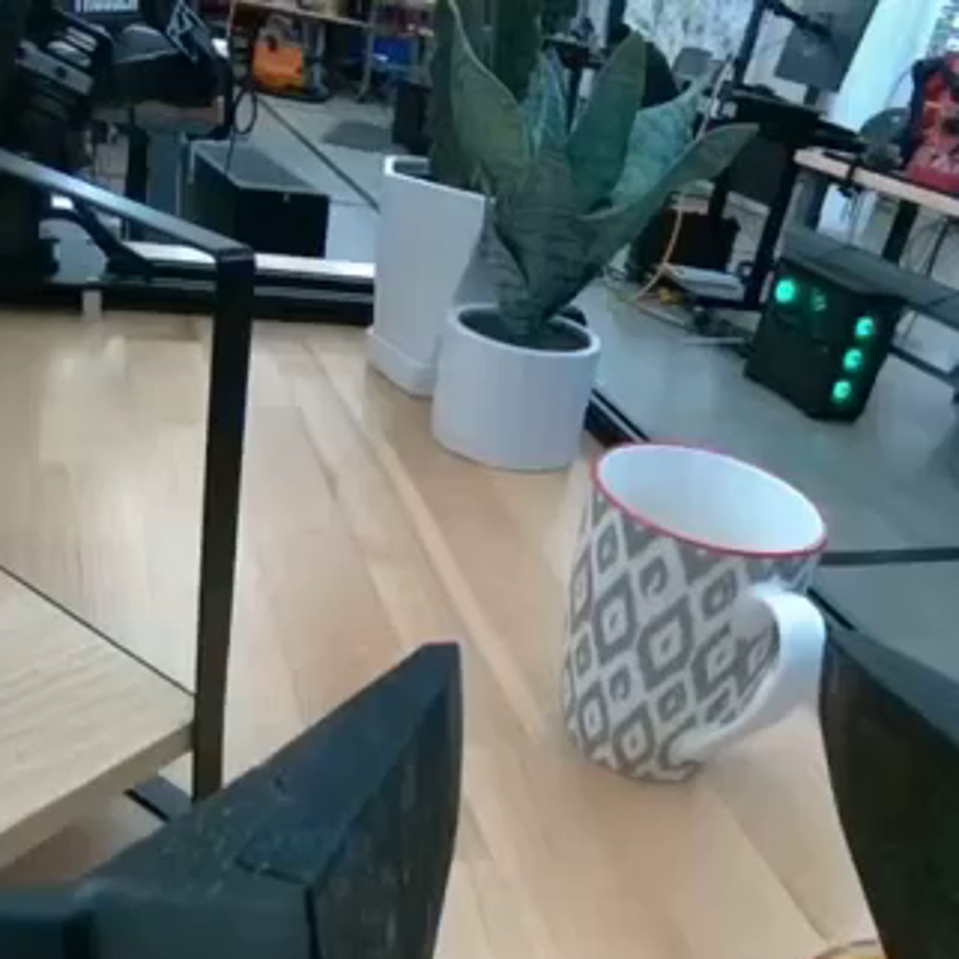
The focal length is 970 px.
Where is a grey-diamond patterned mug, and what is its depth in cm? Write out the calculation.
Location: (688, 640)
Endpoints: (680, 777), (712, 453)
Apparent span = √((712 - 680)² + (777 - 453)²) = 326 px
Actual span ≈ 12.3 cm
Depth = focal length · actual span / apparent span = 970 · 12.3 / 326 = 36.6 cm
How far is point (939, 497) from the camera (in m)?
2.740
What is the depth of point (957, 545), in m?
2.480
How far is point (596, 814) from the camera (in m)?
0.341
